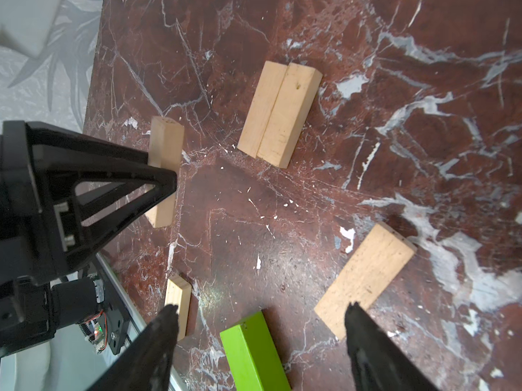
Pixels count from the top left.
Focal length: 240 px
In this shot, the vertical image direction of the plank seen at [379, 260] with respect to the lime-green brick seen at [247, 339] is up.
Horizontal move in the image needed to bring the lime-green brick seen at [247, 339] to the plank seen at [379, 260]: right.
